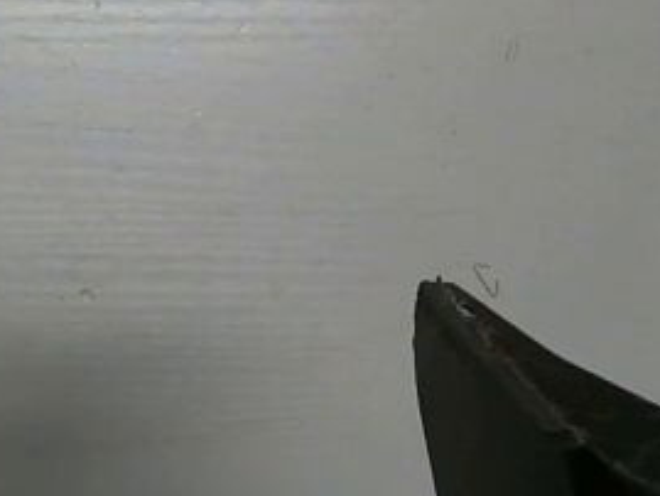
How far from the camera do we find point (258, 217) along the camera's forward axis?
27.4 centimetres

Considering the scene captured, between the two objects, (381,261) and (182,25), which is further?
(381,261)

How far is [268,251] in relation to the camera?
0.276 m

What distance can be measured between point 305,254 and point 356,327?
0.090ft

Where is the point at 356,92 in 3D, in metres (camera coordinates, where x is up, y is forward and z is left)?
(0.045, 0.278, -0.007)

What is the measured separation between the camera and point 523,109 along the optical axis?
0.295 meters

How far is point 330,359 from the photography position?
286mm

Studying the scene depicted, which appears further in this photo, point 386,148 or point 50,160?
point 386,148

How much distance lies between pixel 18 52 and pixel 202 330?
92 mm

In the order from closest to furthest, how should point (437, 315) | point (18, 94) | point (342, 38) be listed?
point (437, 315) → point (18, 94) → point (342, 38)

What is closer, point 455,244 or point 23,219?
point 23,219

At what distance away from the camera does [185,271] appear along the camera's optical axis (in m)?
0.269

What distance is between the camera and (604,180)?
0.307m

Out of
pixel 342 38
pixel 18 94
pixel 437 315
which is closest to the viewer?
pixel 437 315

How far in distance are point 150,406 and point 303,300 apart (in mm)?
53

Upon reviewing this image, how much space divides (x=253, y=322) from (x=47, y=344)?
58mm

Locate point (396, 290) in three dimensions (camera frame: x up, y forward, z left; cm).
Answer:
(-1.2, 29.0, -1.9)

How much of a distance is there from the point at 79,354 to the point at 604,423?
19.5 centimetres

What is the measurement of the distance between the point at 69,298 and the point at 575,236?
6.09 inches

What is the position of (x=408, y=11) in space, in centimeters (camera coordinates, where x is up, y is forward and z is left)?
(6.9, 27.9, -2.2)

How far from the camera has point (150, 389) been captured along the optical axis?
0.270m

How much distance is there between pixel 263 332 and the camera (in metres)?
0.279

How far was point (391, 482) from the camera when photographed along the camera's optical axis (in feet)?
0.978
